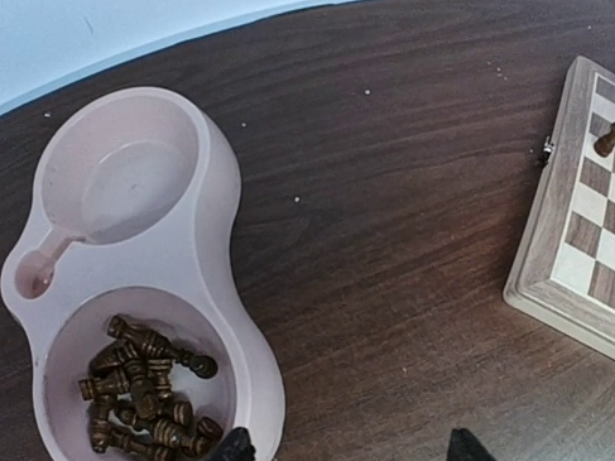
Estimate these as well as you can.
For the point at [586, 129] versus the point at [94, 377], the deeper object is the point at [586, 129].
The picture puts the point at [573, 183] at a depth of 29 centimetres.
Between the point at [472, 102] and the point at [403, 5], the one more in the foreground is the point at [472, 102].
